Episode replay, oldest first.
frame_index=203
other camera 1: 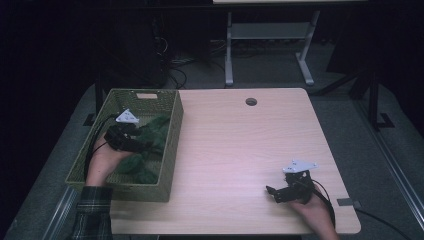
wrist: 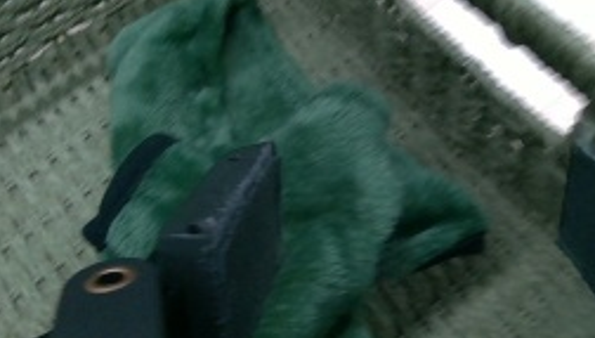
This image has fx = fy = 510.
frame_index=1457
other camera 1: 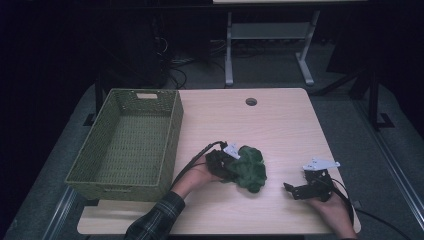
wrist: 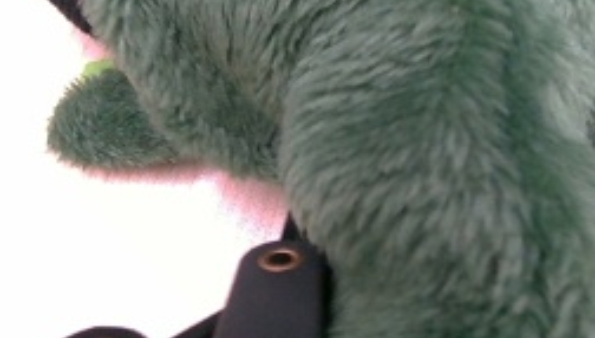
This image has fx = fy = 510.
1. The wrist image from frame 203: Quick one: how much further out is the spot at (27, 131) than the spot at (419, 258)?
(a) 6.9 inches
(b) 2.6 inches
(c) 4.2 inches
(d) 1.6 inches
c
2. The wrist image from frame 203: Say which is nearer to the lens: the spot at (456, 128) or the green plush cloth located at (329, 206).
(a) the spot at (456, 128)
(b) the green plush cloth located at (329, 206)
b
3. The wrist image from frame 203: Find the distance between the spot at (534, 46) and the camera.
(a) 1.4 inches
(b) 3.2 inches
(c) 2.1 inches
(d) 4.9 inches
d
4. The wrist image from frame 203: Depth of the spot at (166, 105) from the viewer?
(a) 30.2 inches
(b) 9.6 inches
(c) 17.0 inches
b
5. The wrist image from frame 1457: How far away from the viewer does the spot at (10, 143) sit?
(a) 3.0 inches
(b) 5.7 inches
b
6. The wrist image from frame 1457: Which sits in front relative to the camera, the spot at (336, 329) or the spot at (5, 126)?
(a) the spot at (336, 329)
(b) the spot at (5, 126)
a
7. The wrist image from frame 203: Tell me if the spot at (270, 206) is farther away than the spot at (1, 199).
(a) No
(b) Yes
a
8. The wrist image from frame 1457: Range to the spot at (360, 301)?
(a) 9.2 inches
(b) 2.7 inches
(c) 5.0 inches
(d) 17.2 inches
b
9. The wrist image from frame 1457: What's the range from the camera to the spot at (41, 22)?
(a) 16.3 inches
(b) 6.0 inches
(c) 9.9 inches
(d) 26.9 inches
b
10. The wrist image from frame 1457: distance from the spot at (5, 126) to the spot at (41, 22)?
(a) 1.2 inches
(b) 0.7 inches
a
